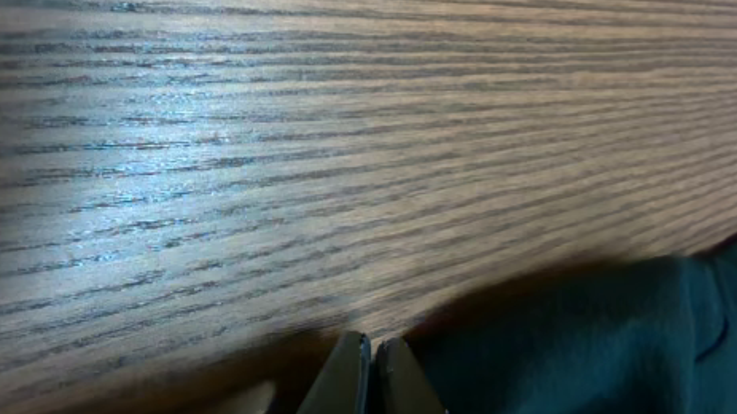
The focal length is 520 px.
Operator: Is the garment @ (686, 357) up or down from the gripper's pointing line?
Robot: Down.
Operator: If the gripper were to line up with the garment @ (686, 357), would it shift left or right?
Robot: right
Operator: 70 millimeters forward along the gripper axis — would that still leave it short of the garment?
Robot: No.
